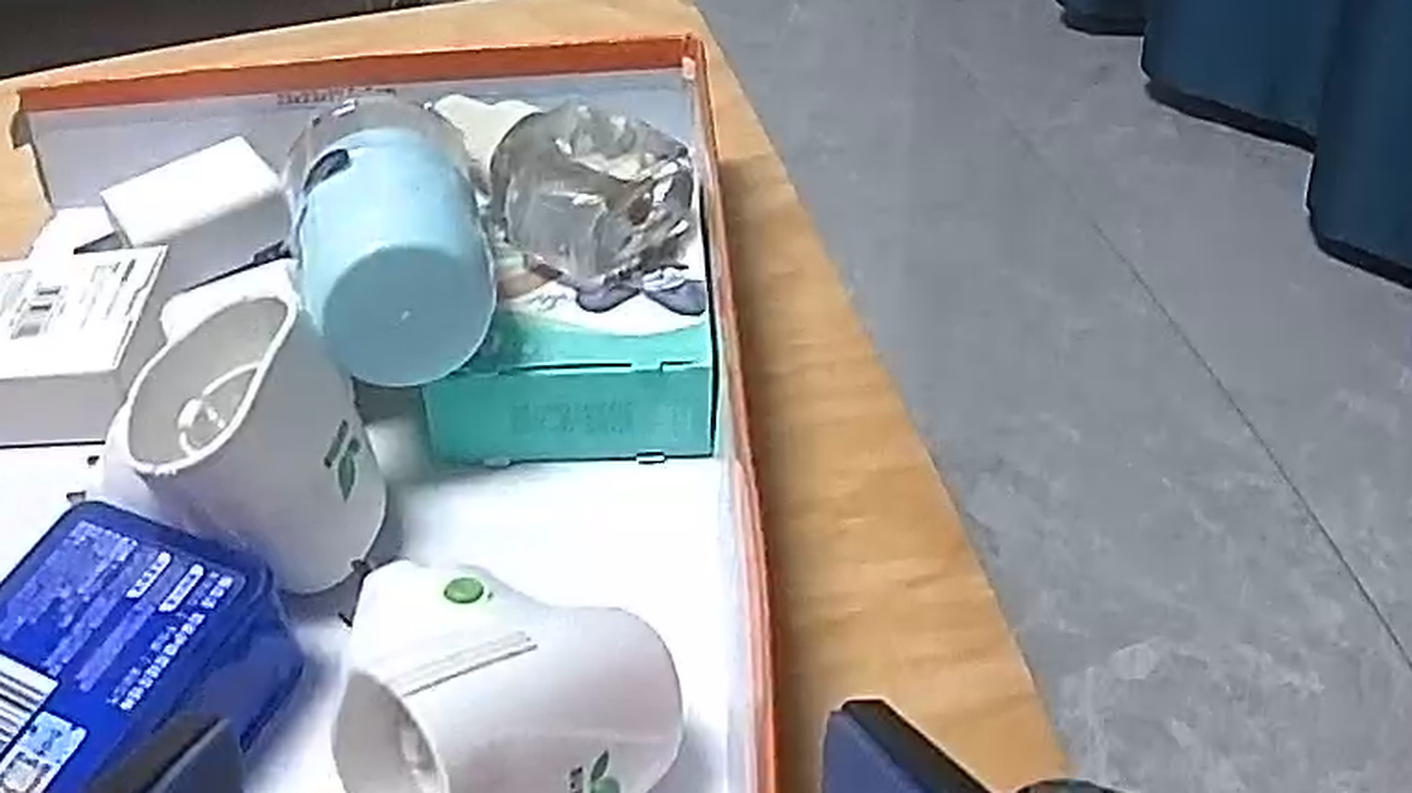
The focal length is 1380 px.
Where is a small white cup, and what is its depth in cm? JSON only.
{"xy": [239, 437], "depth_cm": 27.9}
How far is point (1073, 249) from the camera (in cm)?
105.2
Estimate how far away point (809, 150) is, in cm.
119.4
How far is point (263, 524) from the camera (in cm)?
29.0
